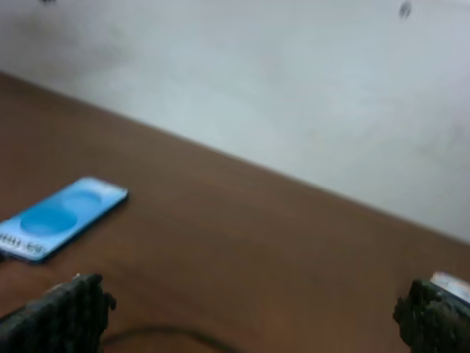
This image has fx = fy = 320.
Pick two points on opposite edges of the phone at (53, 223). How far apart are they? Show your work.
Physical span ≈ 15.7 cm
Edge pixels: (2, 252), (119, 187)
Span in pixels = √((119 - 2)² + (252 - 187)²) = 134 px
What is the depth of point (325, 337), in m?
0.32
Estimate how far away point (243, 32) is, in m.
0.58
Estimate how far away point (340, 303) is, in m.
0.37
